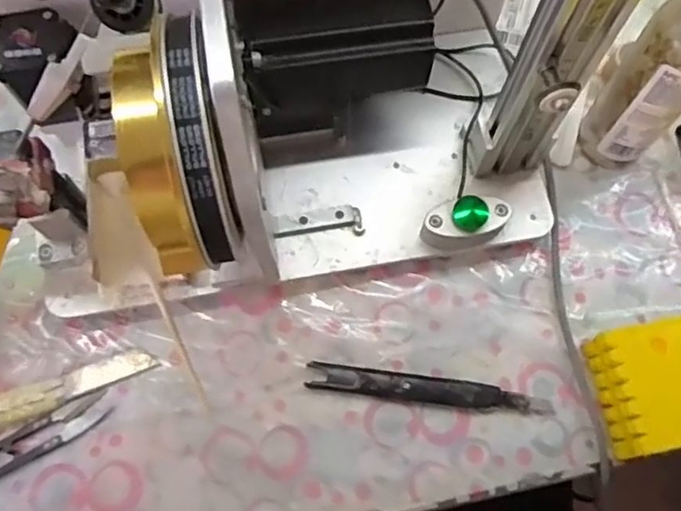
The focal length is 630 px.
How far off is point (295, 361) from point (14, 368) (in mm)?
186

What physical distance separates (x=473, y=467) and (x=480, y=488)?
0.53 inches

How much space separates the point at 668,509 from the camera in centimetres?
37.9

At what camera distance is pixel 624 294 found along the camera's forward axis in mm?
449

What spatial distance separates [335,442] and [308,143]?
208 millimetres

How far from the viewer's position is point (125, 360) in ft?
1.395

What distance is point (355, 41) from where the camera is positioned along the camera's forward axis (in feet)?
1.229

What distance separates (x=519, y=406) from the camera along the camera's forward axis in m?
0.414

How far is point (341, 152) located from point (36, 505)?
0.304 m

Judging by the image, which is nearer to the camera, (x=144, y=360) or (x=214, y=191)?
(x=214, y=191)

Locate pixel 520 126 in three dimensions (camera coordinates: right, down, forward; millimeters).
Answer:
(113, -80, 395)

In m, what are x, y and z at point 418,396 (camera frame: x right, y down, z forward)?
(0.052, 0.094, 0.417)

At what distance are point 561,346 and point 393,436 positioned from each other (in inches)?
5.23

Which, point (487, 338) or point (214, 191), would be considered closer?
point (214, 191)

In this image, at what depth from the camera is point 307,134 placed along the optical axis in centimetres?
45.6

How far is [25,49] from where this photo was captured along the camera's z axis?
37.9 cm

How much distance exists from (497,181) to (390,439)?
0.634 ft

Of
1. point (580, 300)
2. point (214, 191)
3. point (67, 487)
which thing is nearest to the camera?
point (214, 191)

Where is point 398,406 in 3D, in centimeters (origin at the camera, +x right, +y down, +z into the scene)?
(3.9, 10.0, 41.8)

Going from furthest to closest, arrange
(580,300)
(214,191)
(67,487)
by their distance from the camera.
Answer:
(580,300)
(67,487)
(214,191)

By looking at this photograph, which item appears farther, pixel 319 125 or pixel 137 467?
pixel 319 125

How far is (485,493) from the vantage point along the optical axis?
1.324ft

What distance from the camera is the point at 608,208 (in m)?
0.465
